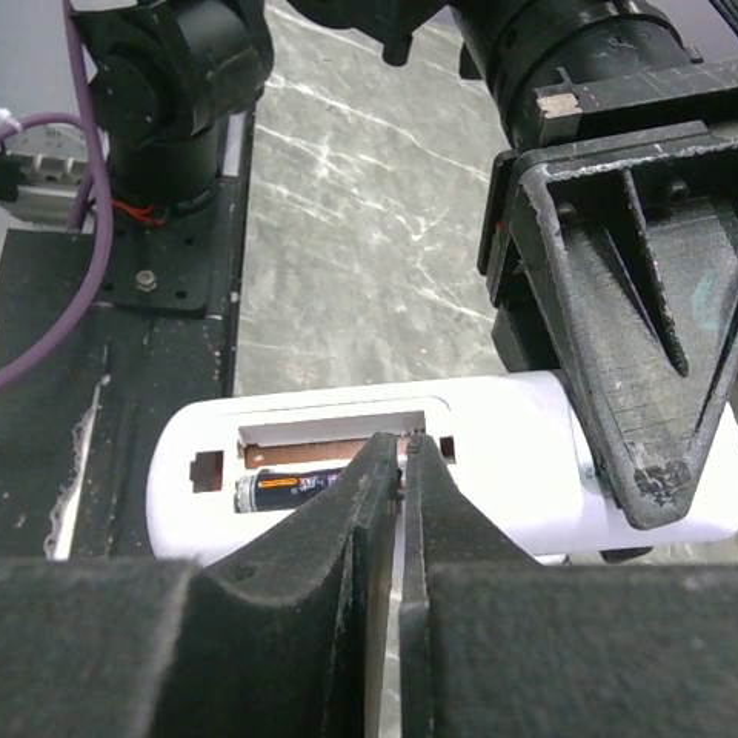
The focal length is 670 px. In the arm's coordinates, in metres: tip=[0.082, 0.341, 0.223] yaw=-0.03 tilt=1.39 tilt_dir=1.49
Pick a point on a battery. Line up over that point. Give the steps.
Battery: at (269, 491)
Where the gripper would land: (295, 610)
Offset right in the picture ≈ -0.027 m
Offset up in the picture ≈ -0.009 m (measured in the arm's xy plane; from this camera angle, the point appears above the landing spot)
Picture right, in the arm's axes = (cos(yaw), sin(yaw)) = (cos(-0.03), sin(-0.03)) = (1.000, -0.030)
Picture up, in the arm's axes = (-sin(yaw), cos(yaw)) = (0.030, 1.000)
Move = offset right × picture right + offset up × picture up = -0.027 × (1.000, -0.030) + (-0.009) × (0.030, 1.000) = (-0.027, -0.008) m
Target = tip + move = (0.082, 0.341) + (-0.027, -0.008) = (0.055, 0.333) m
Distance to move = √((-0.027)² + (-0.008)²) = 0.028 m
Lined up before moving (within 0.02 m)? 0.028 ≥ 0.02, so no
